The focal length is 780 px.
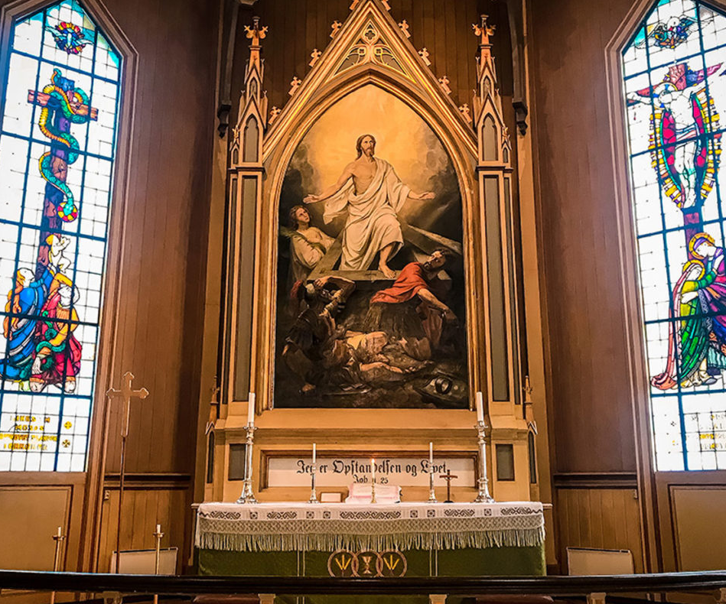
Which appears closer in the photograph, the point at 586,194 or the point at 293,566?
the point at 293,566

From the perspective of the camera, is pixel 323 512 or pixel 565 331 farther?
pixel 565 331

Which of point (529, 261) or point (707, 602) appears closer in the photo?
point (707, 602)

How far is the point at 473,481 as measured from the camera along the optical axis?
23.8 feet

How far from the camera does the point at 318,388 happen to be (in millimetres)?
7522

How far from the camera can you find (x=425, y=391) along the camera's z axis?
24.6 feet

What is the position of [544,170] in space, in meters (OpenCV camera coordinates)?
(2.00, -1.45, 8.59)

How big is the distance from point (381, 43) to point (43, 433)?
17.3 feet

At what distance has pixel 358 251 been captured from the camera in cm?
792

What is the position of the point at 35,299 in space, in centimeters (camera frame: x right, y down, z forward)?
(-310, -3, 740)

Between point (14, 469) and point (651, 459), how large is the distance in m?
5.84

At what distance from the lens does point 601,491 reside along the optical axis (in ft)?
24.8

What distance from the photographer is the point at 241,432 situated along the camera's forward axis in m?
7.23

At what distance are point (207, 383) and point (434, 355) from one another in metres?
2.34

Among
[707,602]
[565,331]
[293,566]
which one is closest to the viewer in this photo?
[293,566]

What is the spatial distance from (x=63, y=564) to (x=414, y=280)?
164 inches

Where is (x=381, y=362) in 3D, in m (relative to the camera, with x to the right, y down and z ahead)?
(0.18, 0.59, 7.59)

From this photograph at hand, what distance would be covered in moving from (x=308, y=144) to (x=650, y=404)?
4.33 metres

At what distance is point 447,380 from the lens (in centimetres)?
753

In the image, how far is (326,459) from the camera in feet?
24.1

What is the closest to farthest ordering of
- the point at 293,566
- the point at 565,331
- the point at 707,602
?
the point at 293,566, the point at 707,602, the point at 565,331

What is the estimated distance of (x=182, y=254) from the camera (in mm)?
8305

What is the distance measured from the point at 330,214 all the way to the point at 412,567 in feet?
12.3
